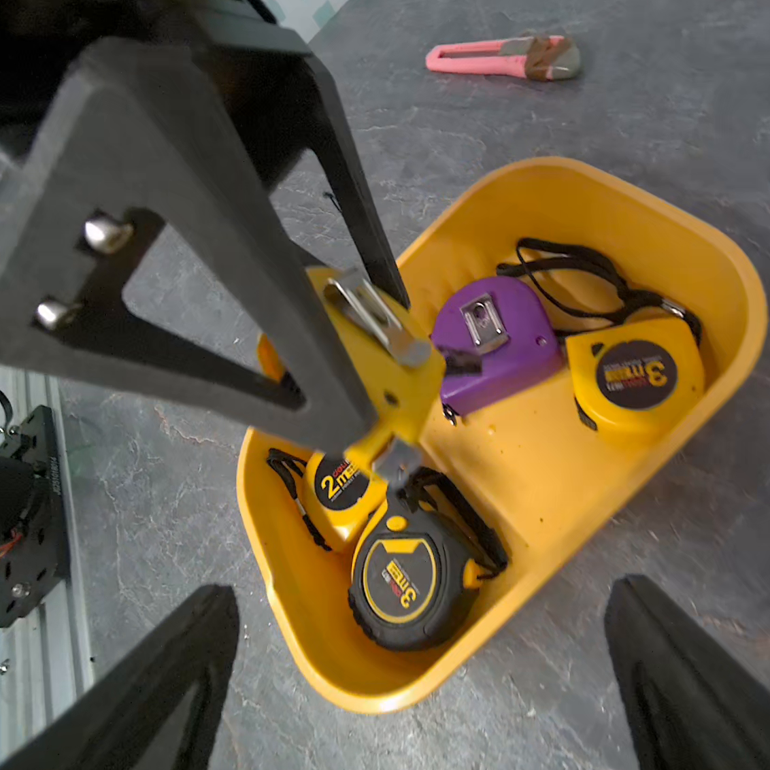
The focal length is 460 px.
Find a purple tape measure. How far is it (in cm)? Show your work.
Location: (492, 322)
Edge pixels: (459, 291), (510, 394)
Span in pixels = √((510 − 459)² + (394 − 291)²) = 115 px
Real span ≈ 6.8 cm
Distance from the camera = focal length × real span / span in pixels = 460 × 6.8 / 115 = 27.2 cm
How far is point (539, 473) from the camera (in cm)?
24.9
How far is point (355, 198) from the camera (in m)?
0.15
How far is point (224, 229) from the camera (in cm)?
8.1
